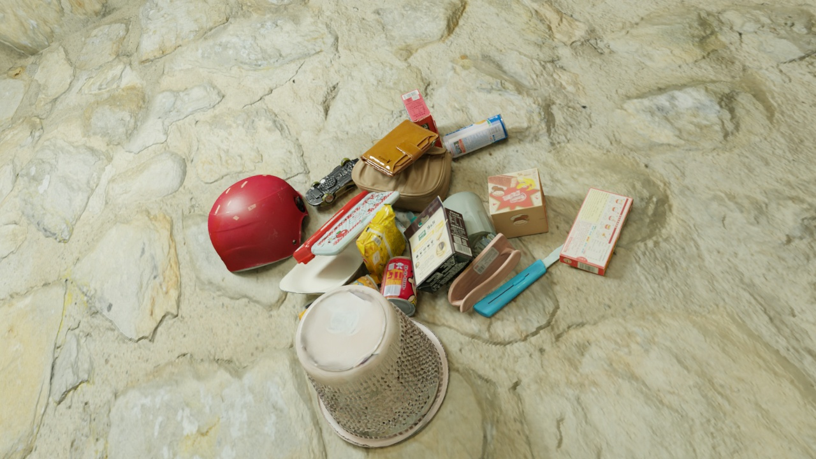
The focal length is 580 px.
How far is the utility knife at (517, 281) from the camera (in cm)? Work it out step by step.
Edge pixels: (476, 311), (562, 246)
Actual span parallel to the image plane ≈ 18.5 cm
Span in the image = √((562 − 476)² + (311 − 246)²) = 108 px
Depth = focal length × actual span ÷ span in the image = 580 × 18.5 ÷ 108 = 99.4 cm
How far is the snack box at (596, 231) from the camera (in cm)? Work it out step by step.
Edge pixels: (612, 192), (581, 269)
Actual span parallel to the image plane ≈ 14.2 cm
Span in the image = √((612 − 581)² + (269 − 192)²) = 83 px
Depth = focal length × actual span ÷ span in the image = 580 × 14.2 ÷ 83 = 99.2 cm
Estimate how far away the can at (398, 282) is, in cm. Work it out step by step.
Edge pixels: (402, 256), (409, 317)
Actual span parallel to the image plane ≈ 10.9 cm
Span in the image = √((409 − 402)² + (317 − 256)²) = 61 px
Depth = focal length × actual span ÷ span in the image = 580 × 10.9 ÷ 61 = 103.6 cm
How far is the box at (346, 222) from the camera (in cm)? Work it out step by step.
Edge pixels: (304, 264), (383, 191)
Actual span parallel to the image plane ≈ 20.6 cm
Span in the image = √((383 − 304)² + (264 − 191)²) = 108 px
Depth = focal length × actual span ÷ span in the image = 580 × 20.6 ÷ 108 = 110.6 cm
